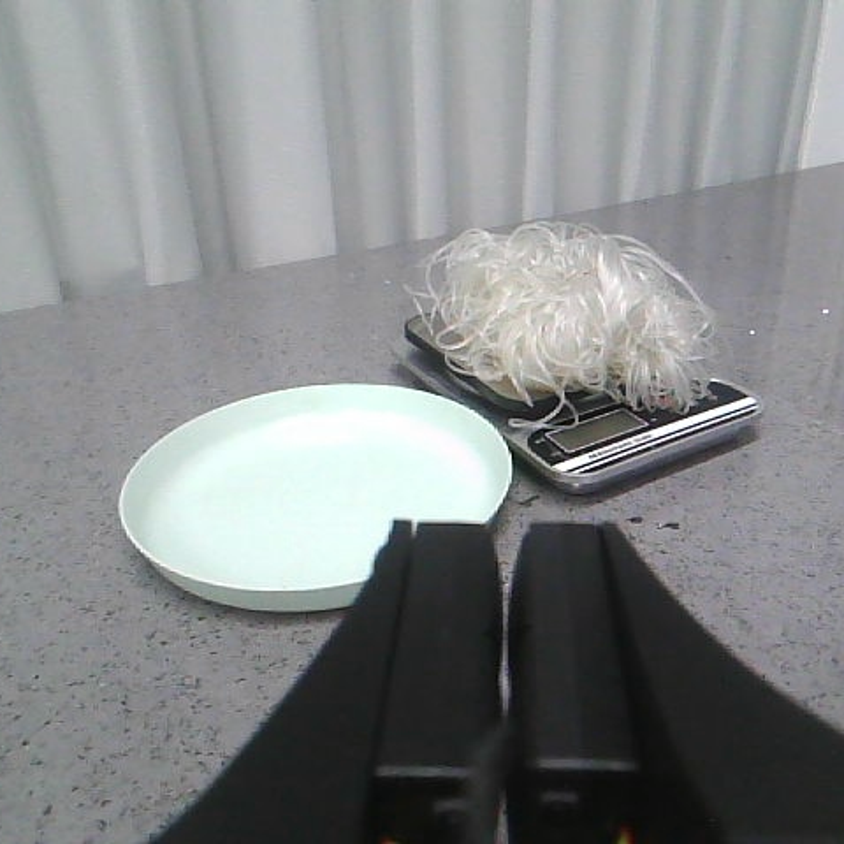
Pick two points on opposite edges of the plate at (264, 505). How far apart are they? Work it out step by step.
Real size ≈ 17.5 cm
Edges: (120, 498), (502, 498)
Size in pixels = 502 - 120 = 382 px
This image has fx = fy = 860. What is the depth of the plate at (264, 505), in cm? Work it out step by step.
Depth = focal length × real size / size in pixels = 860 × 17.5 / 382 = 39.4 cm
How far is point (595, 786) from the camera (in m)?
0.076
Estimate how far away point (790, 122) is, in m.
1.114
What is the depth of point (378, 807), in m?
0.072
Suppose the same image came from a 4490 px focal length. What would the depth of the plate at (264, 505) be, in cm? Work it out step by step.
Depth = focal length × real size / size in pixels = 4490 × 17.5 / 382 = 205.7 cm
